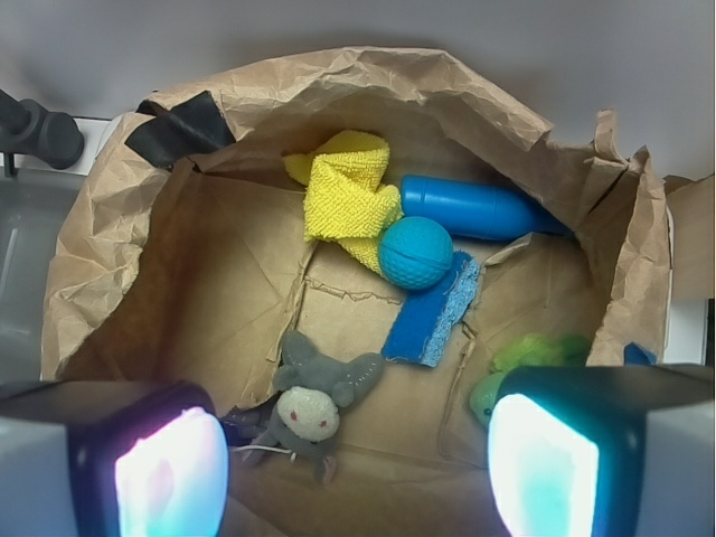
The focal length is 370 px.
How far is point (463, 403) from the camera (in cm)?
21.6
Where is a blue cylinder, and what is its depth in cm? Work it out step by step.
Location: (476, 209)
Endpoints: (482, 239), (489, 186)
Span in the image = sqrt((489 - 482)**2 + (239 - 186)**2) = 53 px
Actual span ~ 3.1 cm
Depth = focal length * actual span / span in the image = 370 * 3.1 / 53 = 21.6 cm
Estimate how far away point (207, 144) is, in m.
0.152
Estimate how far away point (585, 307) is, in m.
0.215
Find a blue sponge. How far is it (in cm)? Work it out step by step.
Location: (432, 320)
Endpoints: (404, 362), (465, 252)
Span in the image = sqrt((465 - 404)**2 + (362 - 252)**2) = 126 px
Actual span ~ 7.1 cm
Depth = focal length * actual span / span in the image = 370 * 7.1 / 126 = 20.8 cm
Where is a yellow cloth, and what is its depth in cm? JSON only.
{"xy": [347, 196], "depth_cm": 18.5}
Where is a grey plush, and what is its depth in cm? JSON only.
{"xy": [308, 410], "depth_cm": 18.2}
